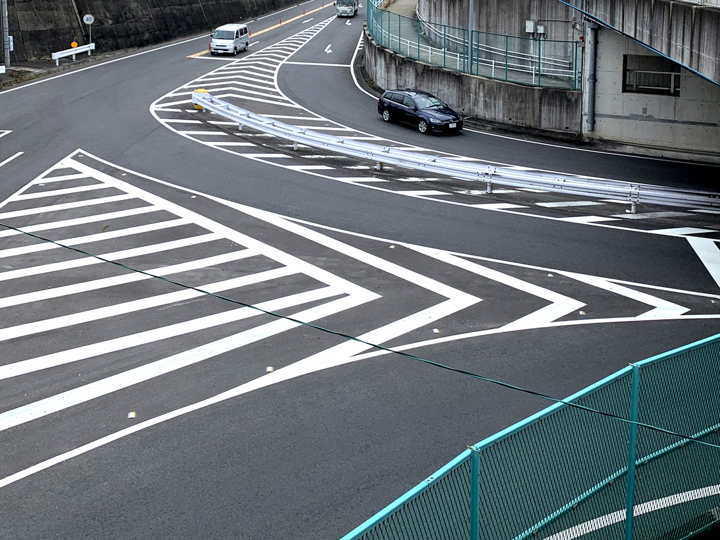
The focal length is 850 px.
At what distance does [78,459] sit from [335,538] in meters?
3.64

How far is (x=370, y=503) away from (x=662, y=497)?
10.4ft

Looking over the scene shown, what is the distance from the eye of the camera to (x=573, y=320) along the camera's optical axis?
598 inches

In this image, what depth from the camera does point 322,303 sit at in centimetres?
1594

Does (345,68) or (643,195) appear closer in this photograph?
(643,195)

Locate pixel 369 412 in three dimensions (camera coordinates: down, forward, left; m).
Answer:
(1.98, 11.80, -0.13)

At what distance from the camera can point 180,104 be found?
3458cm

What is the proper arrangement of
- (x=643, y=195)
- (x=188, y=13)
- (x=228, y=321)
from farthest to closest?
(x=188, y=13) → (x=643, y=195) → (x=228, y=321)

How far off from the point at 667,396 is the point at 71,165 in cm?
2106

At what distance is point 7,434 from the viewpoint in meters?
11.3

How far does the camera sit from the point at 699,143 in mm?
27870

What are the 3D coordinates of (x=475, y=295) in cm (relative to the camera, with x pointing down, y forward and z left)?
(49, 1638, -223)

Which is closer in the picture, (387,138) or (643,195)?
(643,195)

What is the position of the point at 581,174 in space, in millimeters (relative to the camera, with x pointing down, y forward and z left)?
(-2884, 25608, -6676)

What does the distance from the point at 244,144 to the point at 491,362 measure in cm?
1749

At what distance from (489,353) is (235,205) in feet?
33.8

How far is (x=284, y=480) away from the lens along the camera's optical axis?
10109 millimetres

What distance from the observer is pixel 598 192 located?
866 inches

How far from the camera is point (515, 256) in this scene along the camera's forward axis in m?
18.6

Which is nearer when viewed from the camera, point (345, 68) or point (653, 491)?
point (653, 491)

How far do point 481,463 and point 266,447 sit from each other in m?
4.06

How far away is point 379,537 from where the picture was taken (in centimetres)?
673

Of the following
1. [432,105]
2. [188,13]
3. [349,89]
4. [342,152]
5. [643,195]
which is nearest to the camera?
[643,195]
